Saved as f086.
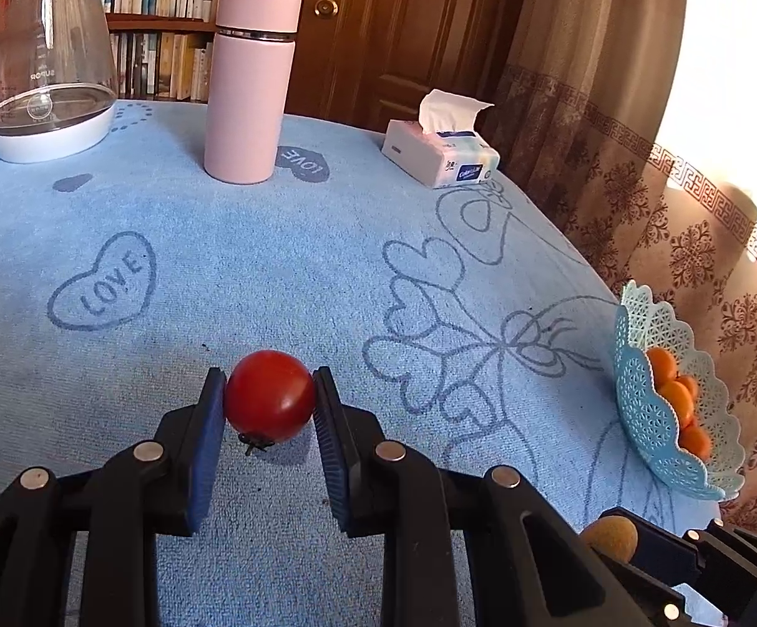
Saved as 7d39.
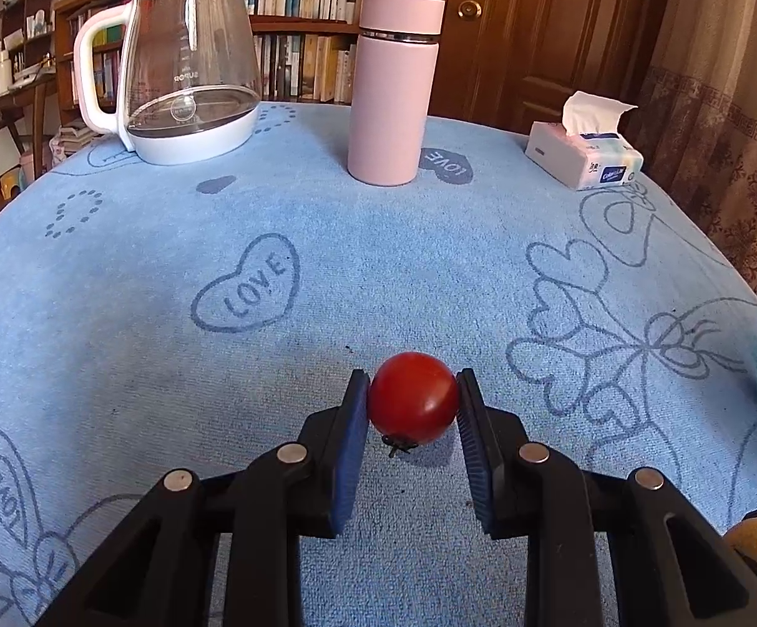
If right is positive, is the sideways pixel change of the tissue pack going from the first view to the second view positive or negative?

positive

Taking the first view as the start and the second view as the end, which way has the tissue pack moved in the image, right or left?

right

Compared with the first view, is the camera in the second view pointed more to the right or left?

left

